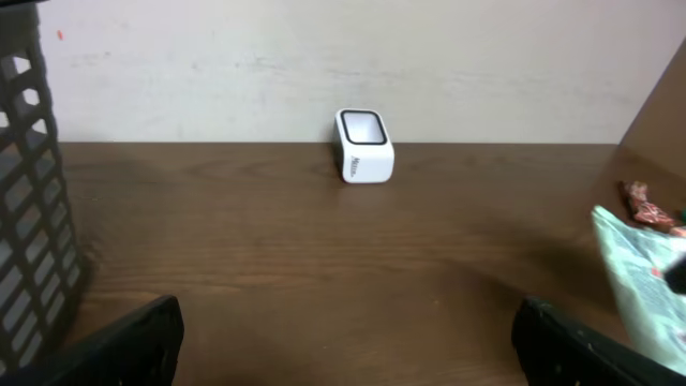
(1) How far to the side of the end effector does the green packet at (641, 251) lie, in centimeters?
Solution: 21.0cm right
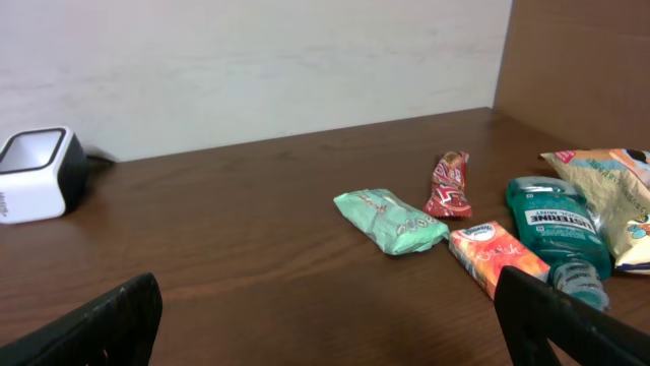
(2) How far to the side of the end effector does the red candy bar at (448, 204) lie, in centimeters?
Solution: 14.1cm right
